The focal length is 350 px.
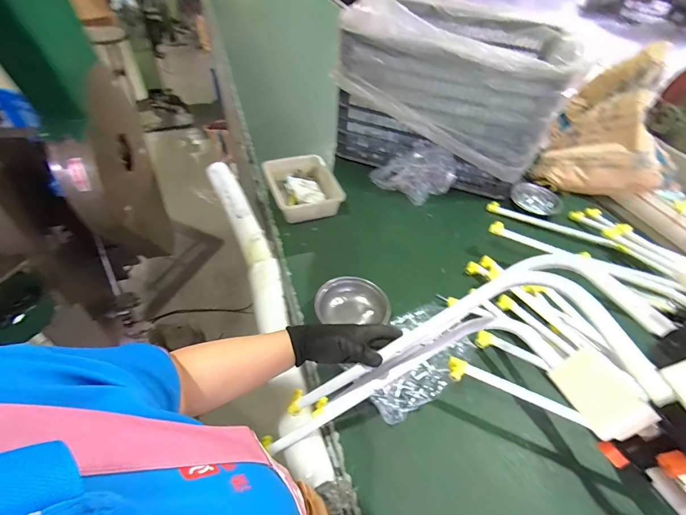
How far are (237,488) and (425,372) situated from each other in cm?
49.7

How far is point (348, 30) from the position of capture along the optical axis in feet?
2.74

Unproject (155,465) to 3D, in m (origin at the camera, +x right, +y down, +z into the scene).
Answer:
(-0.111, 0.123, 0.204)

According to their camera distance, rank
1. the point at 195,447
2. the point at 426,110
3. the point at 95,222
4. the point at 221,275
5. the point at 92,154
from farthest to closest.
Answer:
the point at 221,275
the point at 426,110
the point at 95,222
the point at 92,154
the point at 195,447

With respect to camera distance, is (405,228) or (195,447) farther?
(405,228)

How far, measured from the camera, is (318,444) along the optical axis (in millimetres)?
567

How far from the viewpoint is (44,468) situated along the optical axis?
14.3 centimetres

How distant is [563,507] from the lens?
52.9 cm

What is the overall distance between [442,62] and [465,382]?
753 mm

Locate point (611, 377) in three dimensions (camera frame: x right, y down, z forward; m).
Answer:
(0.206, 0.092, 0.266)

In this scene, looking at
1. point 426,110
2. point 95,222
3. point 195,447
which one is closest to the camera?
point 195,447

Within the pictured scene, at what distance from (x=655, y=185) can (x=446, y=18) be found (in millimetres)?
817

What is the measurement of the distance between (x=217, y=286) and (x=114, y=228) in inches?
37.54

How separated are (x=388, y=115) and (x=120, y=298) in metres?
1.03

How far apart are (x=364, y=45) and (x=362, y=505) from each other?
38.36 inches

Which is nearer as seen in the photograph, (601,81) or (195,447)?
(195,447)

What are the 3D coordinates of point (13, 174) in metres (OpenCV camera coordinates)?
(-0.660, -0.165, 0.693)

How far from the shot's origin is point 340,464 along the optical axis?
564 mm

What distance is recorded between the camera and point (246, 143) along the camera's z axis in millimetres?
1194

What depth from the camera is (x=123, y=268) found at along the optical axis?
1.21 meters

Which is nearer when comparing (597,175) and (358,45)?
(358,45)

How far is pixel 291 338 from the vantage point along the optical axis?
19.75 inches

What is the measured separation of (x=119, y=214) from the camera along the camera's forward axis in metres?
0.88
